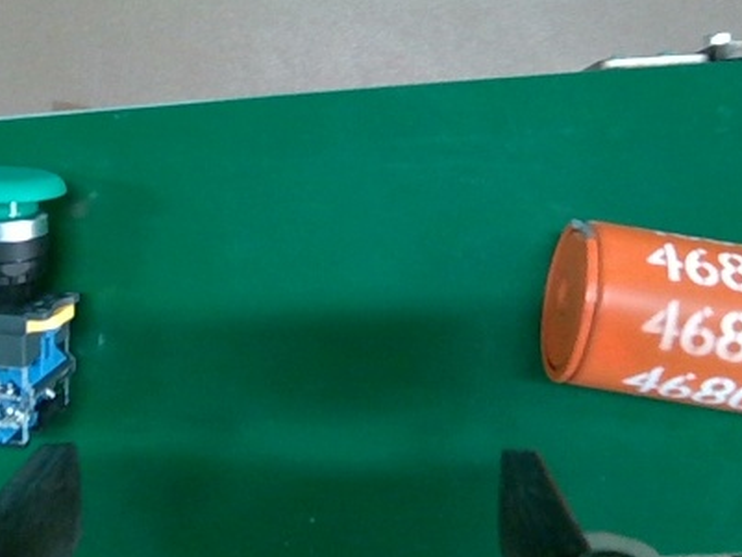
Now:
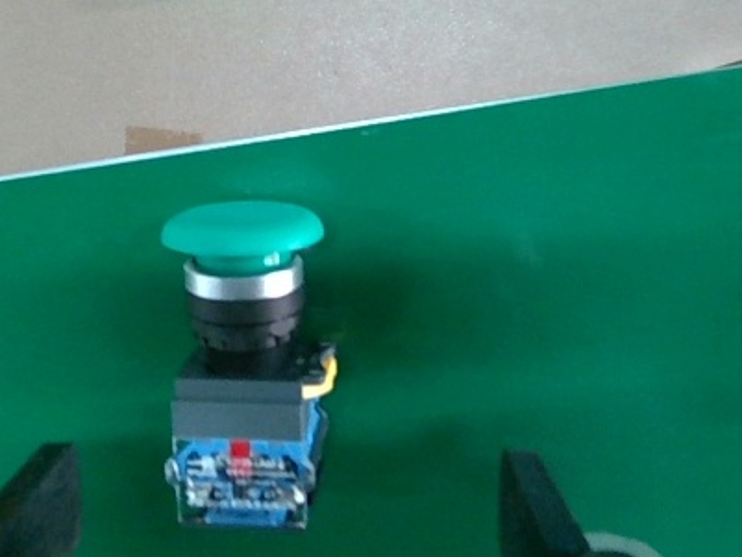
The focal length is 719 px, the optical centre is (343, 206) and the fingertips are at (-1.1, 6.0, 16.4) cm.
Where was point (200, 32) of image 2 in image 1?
[126, 22]
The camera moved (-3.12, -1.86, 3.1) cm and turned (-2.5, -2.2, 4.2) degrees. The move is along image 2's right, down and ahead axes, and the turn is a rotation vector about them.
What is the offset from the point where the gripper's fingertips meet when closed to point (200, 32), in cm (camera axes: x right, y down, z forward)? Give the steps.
Same point in image 1: (126, 22)
Lens distortion: small
Corrected for the turn = (126, 22) rotated by (2.5, 2.2, -4.2) degrees = (139, 6)
Parallax in x = 139 - 200 = -61 px
Pixels from centre = 139 - 343 = -204 px
Depth = (focal length * move right - pixels from centre * move ahead) / parallax = (719 * (-3.12) - (-204) * 3.1) / (-61) = (-2243.28 - (-632.4)) / (-61) = -1610.88 / (-61) = 26.4 cm
Right of the camera = (x - centre x) * depth / focal length = (200 - 343) * 26.4 / 719 = -5.3 cm
Down from the camera = (y - centre y) * depth / focal length = (32 - 206) * 26.4 / 719 = -6.4 cm
Offset = (right, down, depth) - fingertips = (-5.3, -6.4, 26.4) - (-1.1, 6.0, 16.4) = (-4.2, -12.4, 10.0) cm
Would the fingertips close on that exact spot? no
